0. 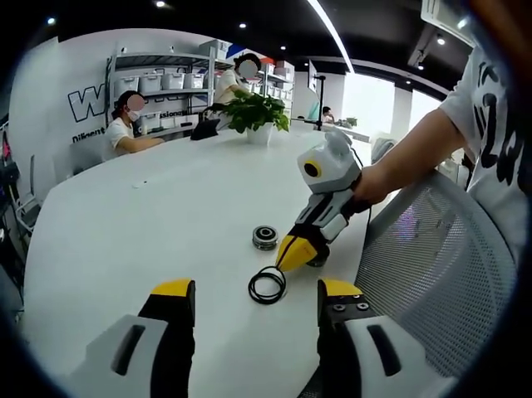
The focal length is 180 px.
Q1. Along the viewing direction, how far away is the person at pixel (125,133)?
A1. 0.819 m.

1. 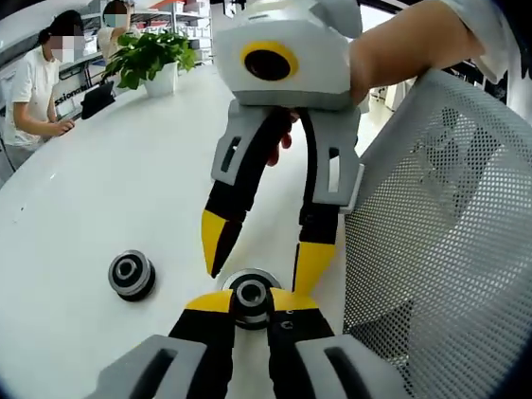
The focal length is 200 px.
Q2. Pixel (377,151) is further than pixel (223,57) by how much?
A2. 0.121 m.

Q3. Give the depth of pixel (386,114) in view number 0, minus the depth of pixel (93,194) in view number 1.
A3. 3.167 m.

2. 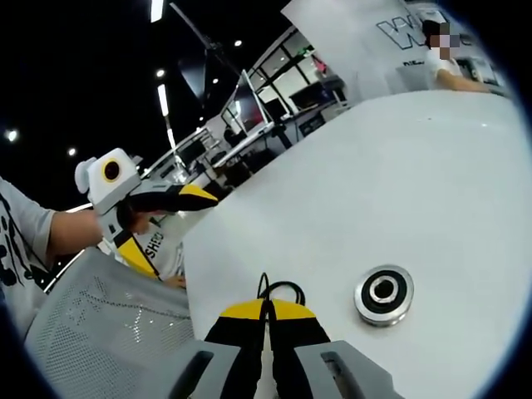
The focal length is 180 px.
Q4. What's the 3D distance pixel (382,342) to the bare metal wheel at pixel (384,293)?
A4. 0.034 m.

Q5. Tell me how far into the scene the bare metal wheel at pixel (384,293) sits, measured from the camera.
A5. 0.081 m.

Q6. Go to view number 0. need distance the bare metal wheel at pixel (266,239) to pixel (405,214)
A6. 0.268 m.

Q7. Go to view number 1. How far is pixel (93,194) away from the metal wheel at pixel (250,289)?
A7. 0.274 m.

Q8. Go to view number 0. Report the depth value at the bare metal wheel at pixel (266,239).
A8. 0.270 m.

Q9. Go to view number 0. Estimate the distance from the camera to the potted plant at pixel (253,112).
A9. 0.790 m.

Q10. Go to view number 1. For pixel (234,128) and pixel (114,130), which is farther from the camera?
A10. Pixel (114,130).

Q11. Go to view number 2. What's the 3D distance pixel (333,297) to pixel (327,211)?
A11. 0.112 m.

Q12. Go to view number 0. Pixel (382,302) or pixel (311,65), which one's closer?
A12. Pixel (382,302).

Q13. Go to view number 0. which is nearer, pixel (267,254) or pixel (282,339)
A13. Pixel (282,339).

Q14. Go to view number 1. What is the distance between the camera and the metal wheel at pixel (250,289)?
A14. 0.128 m.

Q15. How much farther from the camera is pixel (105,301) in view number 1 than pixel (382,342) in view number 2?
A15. 0.048 m.

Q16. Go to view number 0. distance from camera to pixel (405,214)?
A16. 0.255 m.

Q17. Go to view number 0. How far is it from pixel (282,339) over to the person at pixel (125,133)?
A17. 1.300 m.

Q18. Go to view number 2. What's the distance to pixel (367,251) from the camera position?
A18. 0.132 m.

